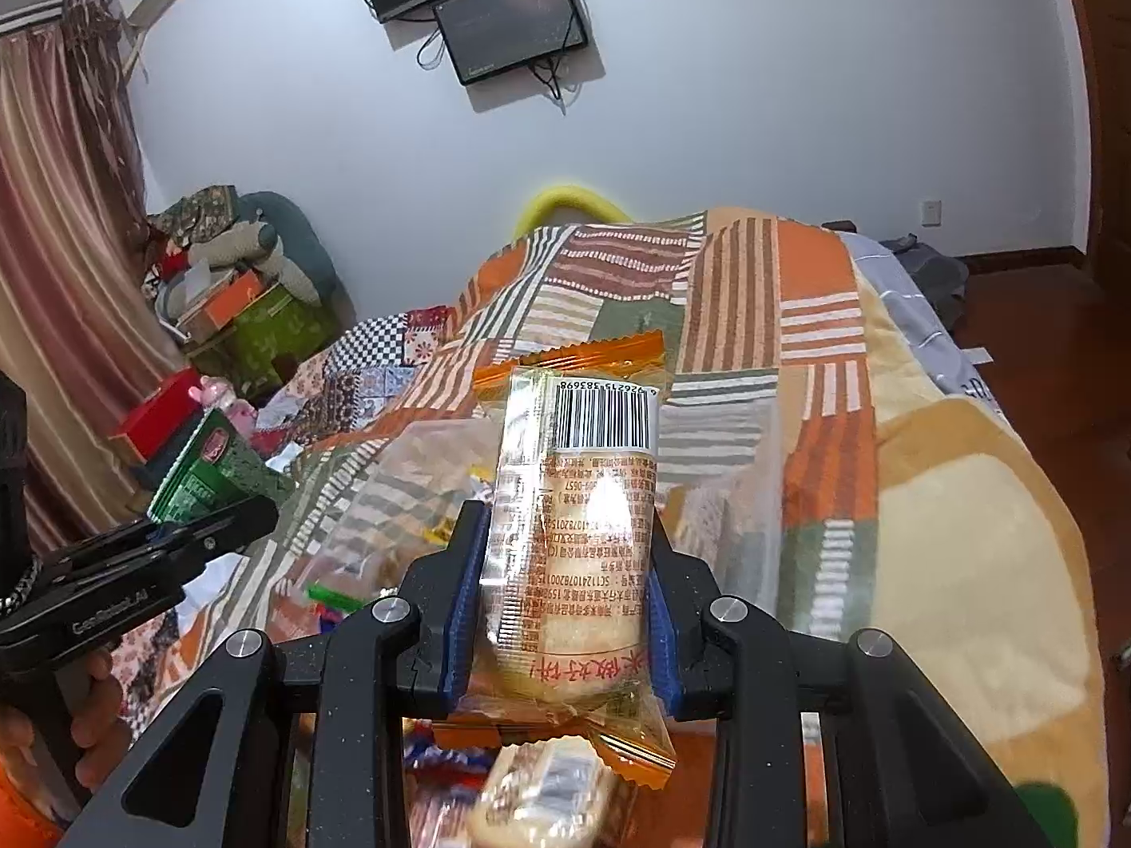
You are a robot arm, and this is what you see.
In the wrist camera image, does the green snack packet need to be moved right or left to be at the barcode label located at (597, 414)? Right
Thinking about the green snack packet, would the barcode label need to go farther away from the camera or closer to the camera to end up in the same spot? Farther
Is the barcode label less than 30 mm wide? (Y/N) Y
